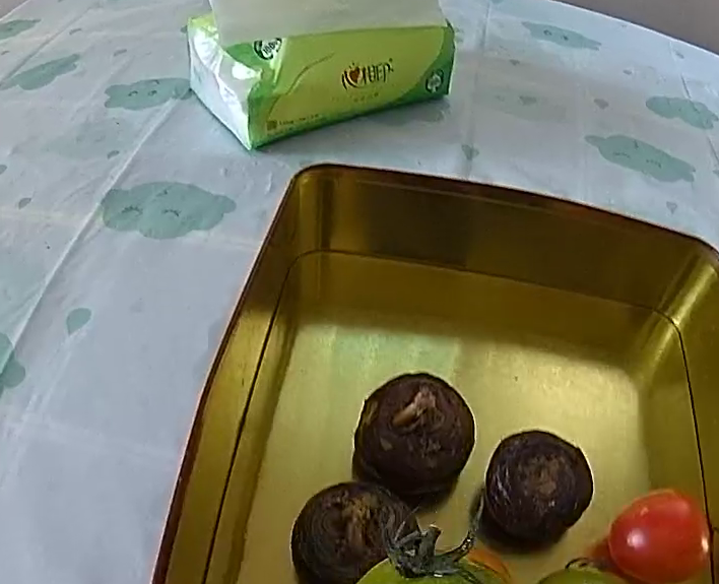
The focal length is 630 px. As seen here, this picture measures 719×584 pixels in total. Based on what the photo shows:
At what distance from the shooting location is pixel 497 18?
1.620 feet

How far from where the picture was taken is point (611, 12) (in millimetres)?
723

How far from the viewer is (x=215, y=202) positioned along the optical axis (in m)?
0.304

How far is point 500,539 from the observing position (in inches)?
7.53

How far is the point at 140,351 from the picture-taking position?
0.241 metres

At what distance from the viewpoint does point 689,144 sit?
38.6cm

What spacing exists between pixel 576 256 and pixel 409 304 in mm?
74

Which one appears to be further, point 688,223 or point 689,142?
point 689,142

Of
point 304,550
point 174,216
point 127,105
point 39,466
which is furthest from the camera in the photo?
point 127,105

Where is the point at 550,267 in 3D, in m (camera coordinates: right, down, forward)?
(0.082, -0.013, 0.263)

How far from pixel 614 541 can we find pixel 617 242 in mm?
124

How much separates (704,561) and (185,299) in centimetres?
22.3

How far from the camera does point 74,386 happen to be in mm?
229

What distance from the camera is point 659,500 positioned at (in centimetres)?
17.5

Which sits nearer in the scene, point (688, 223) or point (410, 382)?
point (410, 382)

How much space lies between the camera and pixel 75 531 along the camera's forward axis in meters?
0.188

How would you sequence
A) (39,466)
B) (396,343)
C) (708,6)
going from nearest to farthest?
1. (39,466)
2. (396,343)
3. (708,6)

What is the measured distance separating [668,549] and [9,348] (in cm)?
26.6

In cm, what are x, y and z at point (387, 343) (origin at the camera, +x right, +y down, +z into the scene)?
(1.1, 2.0, 24.6)

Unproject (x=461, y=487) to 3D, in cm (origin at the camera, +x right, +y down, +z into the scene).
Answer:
(3.5, 6.6, 20.5)

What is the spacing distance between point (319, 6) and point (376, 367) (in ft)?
0.661

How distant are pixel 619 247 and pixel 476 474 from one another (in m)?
0.114

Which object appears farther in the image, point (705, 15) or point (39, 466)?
point (705, 15)
